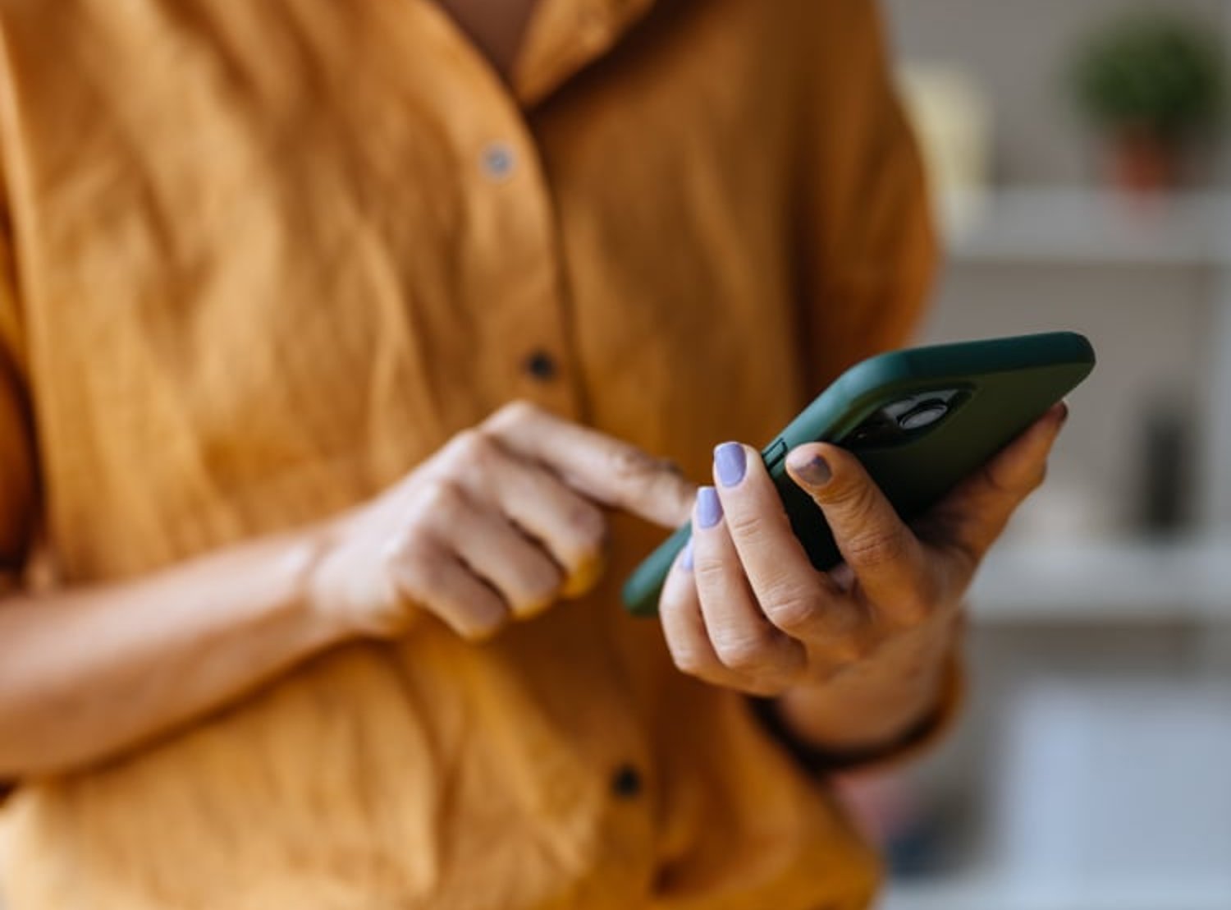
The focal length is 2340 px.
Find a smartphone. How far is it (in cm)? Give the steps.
Position in the image: (908, 431)
Edge pixels: (623, 594), (1085, 339)
Span in the image = √((1085 − 623)² + (594 − 339)²) = 528 px
Actual span ≈ 14.8 cm
Distance from the camera = focal length × actual span ÷ span in the image = 2340 × 14.8 ÷ 528 = 65.6 cm
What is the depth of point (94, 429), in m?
0.788
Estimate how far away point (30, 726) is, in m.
0.788
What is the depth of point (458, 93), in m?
0.812
